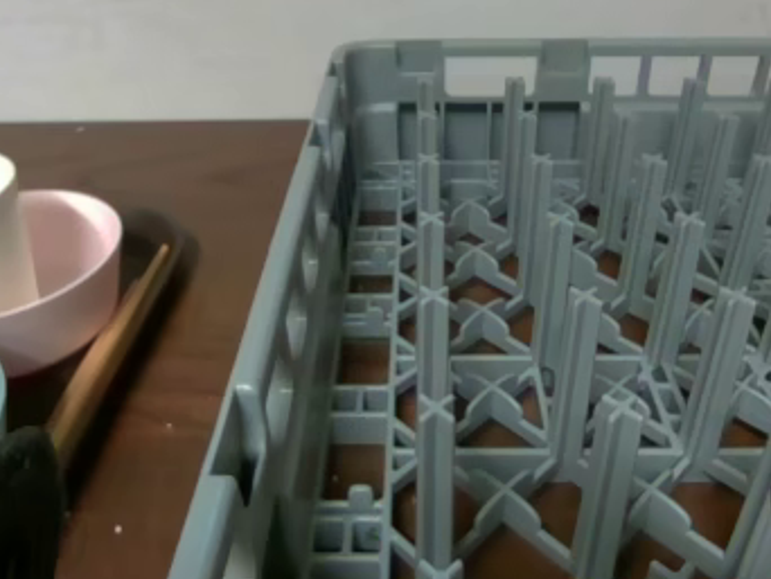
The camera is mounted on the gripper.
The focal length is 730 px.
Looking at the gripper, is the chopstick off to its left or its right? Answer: Left
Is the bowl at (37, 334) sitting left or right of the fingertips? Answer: Left
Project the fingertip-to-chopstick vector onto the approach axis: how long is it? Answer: 21.0 centimeters
